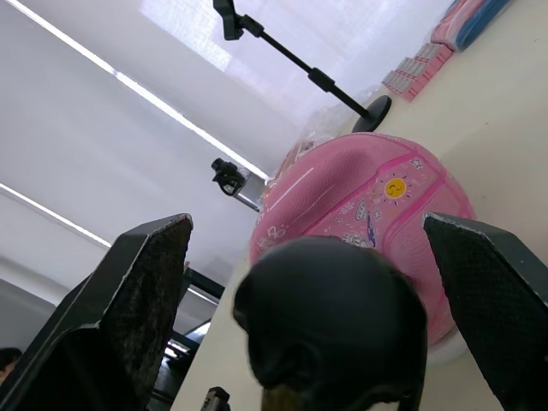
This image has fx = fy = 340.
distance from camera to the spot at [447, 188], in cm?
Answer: The camera is separated from the spot at [447, 188] by 19.7 cm.
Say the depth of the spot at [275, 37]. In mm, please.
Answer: Relative to the camera, the spot at [275, 37] sits at a depth of 738 mm.
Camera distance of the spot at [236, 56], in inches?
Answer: Relative to the camera, the spot at [236, 56] sits at a depth of 32.1 in.
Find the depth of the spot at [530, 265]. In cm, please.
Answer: Along the camera's viewing axis, the spot at [530, 265] is 6.4 cm out.
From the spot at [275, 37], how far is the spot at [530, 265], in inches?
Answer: The segment joining the spot at [275, 37] and the spot at [530, 265] has a length of 30.4 in.
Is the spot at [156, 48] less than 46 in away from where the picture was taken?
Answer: yes
